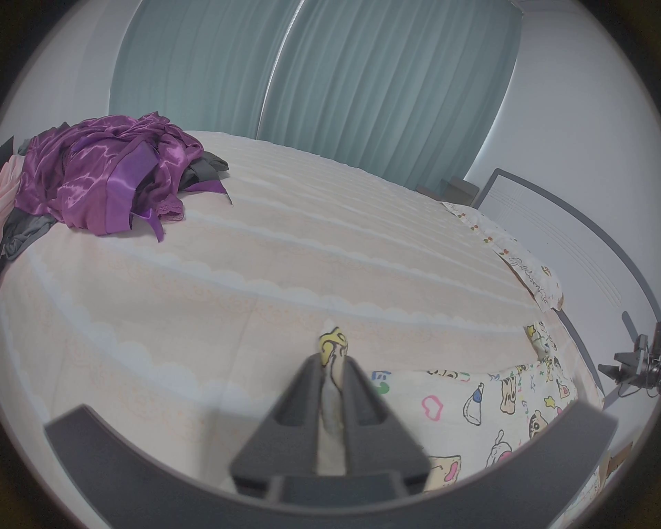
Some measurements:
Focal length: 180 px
the spot at column 424, row 163 range from camera (centimetres): 120
nearer to lens (the spot at column 249, row 331 / the spot at column 414, row 183): spot at column 249, row 331
the spot at column 471, row 173 camera depth (centimetres): 114
sensor-to-spot at column 280, row 152 distance (centimetres): 66
